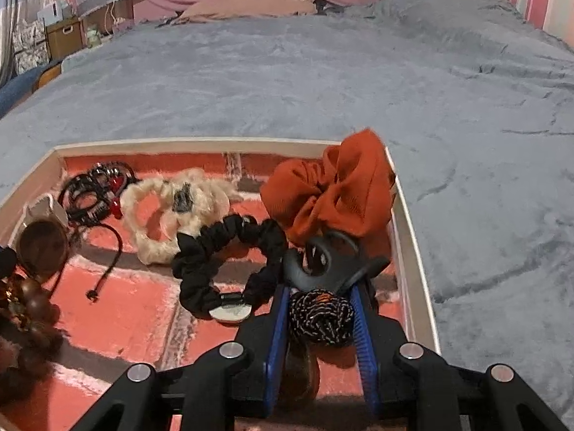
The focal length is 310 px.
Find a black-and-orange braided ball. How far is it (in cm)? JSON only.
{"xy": [322, 317], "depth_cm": 11.5}
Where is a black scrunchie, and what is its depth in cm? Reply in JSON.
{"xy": [219, 260], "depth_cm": 17.8}
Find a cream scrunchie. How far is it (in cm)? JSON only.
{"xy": [164, 221], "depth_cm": 17.9}
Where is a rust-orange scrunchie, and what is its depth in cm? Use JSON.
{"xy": [337, 196], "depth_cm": 16.5}
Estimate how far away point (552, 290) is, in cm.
15.9
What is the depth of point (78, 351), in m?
0.12
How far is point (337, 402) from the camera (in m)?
0.12
